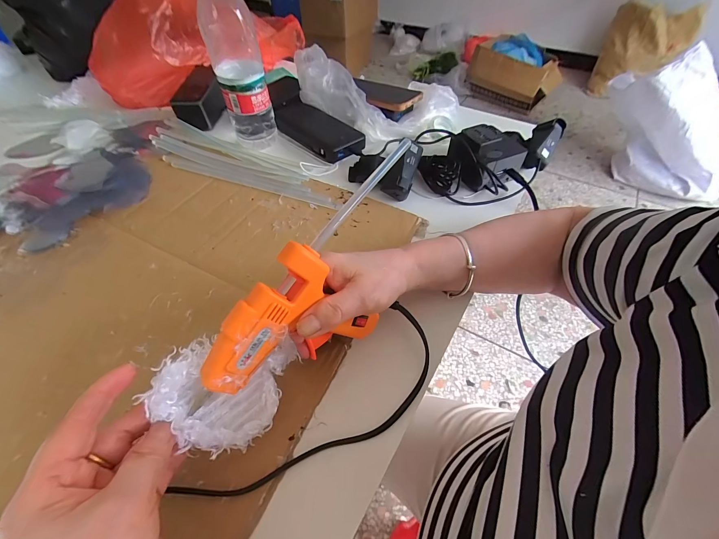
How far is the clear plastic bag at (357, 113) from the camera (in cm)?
50.5
